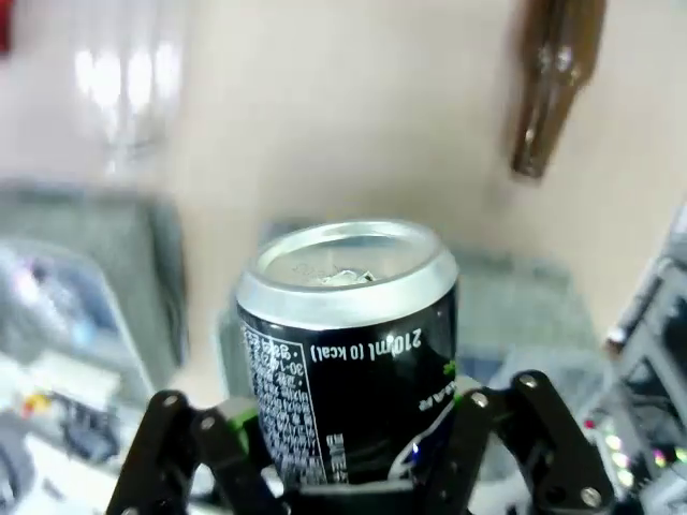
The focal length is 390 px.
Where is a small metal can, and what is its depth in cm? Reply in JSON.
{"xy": [347, 305], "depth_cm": 8.6}
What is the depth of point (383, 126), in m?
0.267
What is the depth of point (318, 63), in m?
0.249
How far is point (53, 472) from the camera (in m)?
0.804
